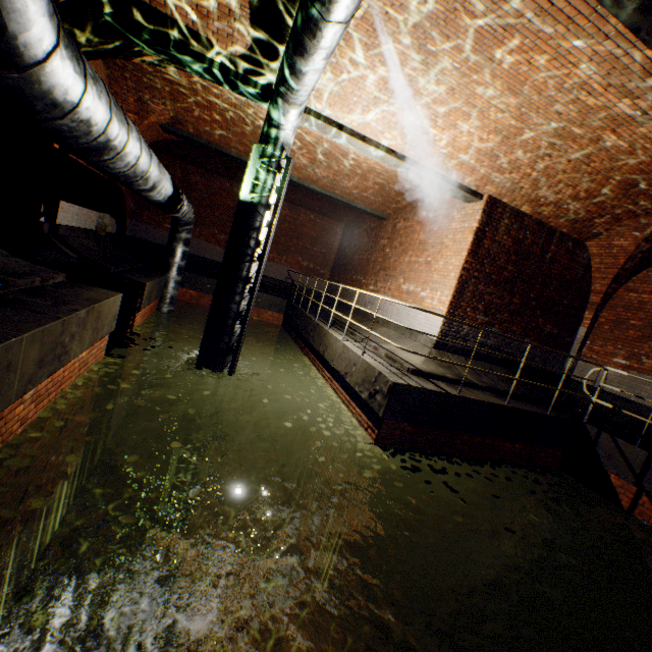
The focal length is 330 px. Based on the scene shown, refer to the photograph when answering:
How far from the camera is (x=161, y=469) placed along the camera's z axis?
898cm

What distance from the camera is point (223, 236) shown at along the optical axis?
616 inches

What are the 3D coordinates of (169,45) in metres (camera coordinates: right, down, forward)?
(-2.69, -4.82, 5.60)

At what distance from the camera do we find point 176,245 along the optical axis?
10.2 meters

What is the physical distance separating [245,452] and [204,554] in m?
3.72

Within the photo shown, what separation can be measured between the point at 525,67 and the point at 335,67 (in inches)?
112

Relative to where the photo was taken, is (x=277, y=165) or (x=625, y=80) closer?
(x=625, y=80)

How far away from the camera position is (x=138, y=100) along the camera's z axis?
8.83 meters

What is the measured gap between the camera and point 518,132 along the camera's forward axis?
577 cm

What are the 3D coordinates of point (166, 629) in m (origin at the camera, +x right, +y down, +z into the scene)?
(-2.69, 5.11, 5.50)

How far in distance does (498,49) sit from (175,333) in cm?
1350

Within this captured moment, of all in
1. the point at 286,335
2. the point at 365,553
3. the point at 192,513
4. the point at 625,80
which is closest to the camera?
the point at 625,80

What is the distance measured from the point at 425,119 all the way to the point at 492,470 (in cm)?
709

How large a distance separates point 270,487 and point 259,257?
641 centimetres

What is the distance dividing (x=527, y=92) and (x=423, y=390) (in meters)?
4.83

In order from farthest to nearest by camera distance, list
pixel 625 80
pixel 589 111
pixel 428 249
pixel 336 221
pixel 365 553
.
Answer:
pixel 336 221, pixel 428 249, pixel 365 553, pixel 589 111, pixel 625 80

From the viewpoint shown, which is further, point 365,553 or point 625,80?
point 365,553

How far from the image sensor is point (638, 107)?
425cm

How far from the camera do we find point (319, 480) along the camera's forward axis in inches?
294

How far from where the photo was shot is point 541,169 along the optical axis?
6648mm

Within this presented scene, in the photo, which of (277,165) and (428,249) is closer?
(277,165)

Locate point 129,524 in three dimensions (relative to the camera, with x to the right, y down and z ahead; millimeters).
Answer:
(-4145, 4188, 6891)

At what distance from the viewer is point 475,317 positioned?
8.62 meters
